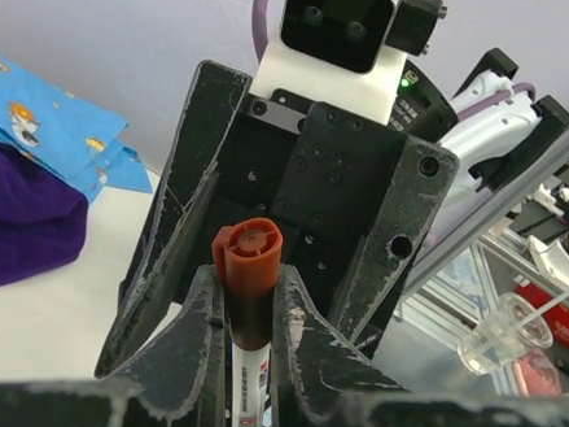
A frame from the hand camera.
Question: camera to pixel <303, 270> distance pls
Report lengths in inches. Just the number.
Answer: 9.1

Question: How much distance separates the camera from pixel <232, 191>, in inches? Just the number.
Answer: 9.1

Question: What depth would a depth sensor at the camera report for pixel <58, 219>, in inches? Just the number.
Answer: 22.9

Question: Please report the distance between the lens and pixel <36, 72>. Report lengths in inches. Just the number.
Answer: 31.2

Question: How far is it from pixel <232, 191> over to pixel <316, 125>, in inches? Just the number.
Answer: 1.7

